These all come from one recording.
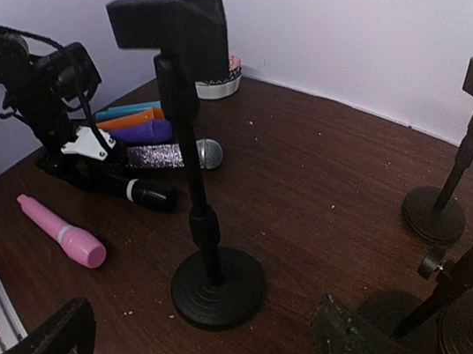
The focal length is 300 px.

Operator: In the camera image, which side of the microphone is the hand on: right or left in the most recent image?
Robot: right
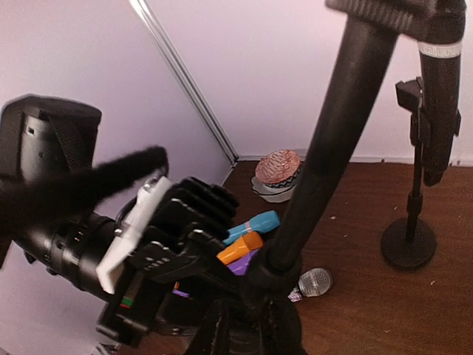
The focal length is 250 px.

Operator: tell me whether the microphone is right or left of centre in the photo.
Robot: right
